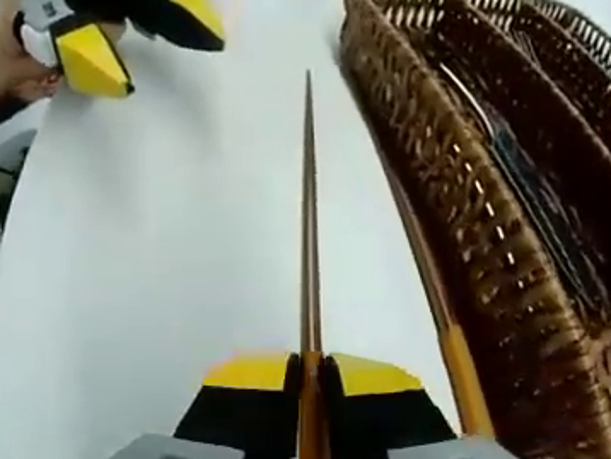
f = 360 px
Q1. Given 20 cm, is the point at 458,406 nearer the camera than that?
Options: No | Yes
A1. Yes

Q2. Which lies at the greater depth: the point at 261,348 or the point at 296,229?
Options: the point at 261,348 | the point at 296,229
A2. the point at 296,229

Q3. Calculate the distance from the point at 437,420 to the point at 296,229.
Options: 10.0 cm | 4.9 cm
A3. 10.0 cm

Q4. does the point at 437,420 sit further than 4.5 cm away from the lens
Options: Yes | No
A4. Yes

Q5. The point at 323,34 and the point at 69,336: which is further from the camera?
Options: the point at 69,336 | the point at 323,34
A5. the point at 323,34

